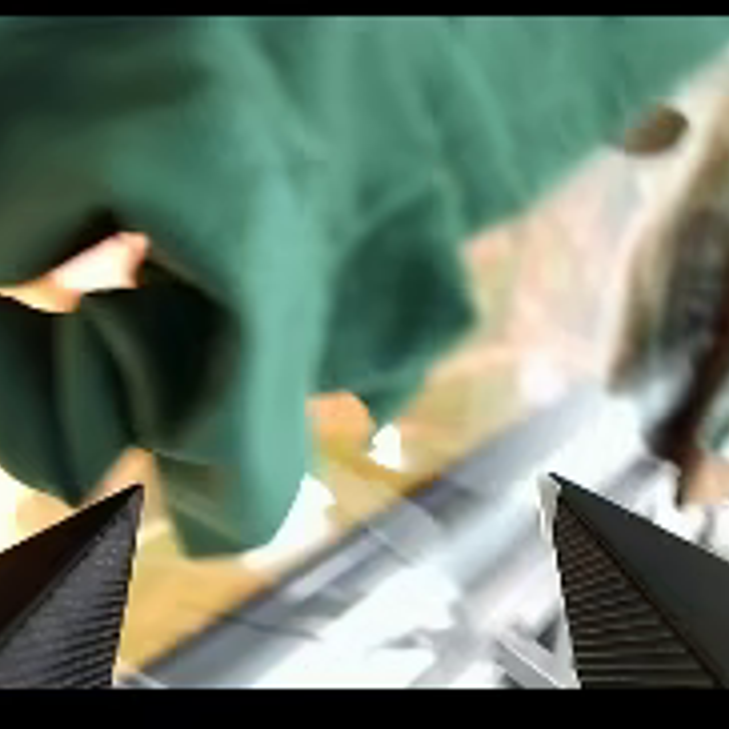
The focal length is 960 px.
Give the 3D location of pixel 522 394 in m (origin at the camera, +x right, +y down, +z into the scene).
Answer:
(0.103, 0.020, 0.628)

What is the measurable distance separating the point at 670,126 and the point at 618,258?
0.114 metres

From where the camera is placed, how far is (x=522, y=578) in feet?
2.197

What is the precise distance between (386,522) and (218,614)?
0.131 m

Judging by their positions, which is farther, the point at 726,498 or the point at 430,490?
the point at 726,498

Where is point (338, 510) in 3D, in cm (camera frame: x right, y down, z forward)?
(-1.3, 7.2, 47.1)

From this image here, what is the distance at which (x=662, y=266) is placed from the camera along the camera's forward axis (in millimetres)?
799

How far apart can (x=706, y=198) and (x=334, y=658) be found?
57.2 cm

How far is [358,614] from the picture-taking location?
487 millimetres

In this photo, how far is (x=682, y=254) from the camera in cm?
83.7

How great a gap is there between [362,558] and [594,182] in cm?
30.1

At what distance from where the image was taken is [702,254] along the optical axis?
0.881 meters

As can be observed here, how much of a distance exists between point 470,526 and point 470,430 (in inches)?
2.28

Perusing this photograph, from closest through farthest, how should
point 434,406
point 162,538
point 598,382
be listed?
1. point 162,538
2. point 434,406
3. point 598,382

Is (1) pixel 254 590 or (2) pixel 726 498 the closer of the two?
(1) pixel 254 590

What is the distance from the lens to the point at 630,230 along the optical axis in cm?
71.3

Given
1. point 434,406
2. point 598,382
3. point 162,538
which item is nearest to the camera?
point 162,538

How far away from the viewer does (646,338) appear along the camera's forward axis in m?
0.812

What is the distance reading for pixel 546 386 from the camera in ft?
2.165

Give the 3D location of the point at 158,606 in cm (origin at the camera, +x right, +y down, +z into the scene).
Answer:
(-8.1, 9.5, 37.5)

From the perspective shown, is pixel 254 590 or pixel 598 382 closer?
pixel 254 590

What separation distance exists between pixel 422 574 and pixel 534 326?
0.583ft

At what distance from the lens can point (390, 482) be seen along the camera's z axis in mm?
509
